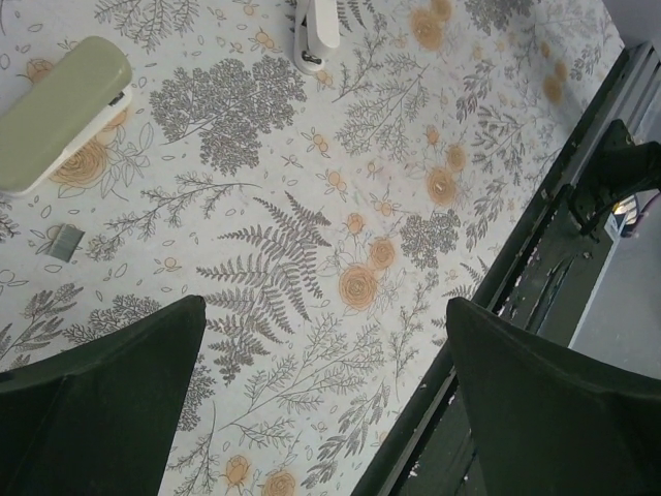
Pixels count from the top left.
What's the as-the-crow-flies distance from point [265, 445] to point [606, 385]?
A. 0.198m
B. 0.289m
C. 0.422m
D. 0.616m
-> B
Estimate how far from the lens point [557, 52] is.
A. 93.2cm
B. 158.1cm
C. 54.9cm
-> C
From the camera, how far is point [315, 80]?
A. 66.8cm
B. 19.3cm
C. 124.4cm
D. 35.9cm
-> D
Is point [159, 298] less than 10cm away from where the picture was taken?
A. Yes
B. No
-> B
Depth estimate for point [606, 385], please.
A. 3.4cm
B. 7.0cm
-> B
